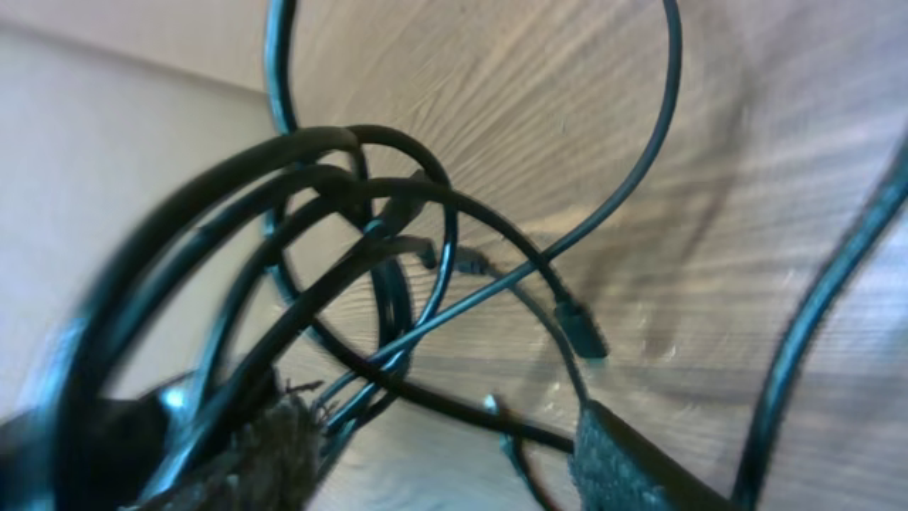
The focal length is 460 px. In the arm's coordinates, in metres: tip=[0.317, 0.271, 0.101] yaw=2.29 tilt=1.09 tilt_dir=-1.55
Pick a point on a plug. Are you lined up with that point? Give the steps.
Plug: pixel (593, 349)
Going straight down, the gripper lands at: (721, 390)
Gap right in the picture ≈ -0.052 m
Gap up in the picture ≈ 0.012 m
Picture right, in the arm's axes = (cos(yaw), sin(yaw)) = (cos(2.29), sin(2.29)) = (-0.659, 0.752)
Picture up, in the arm's axes = (-sin(yaw), cos(yaw)) = (-0.752, -0.659)
Move = gap right · picture right + gap up · picture up = -0.052 · (-0.659, 0.752) + 0.012 · (-0.752, -0.659) = (0.025, -0.047) m
Goal = tip + move = (0.317, 0.271) + (0.025, -0.047) = (0.342, 0.224) m
Length of the move = √(0.025² + (-0.047)²) = 0.053 m
Lined up (within 0.02 m)? 0.053 ≥ 0.02, so no
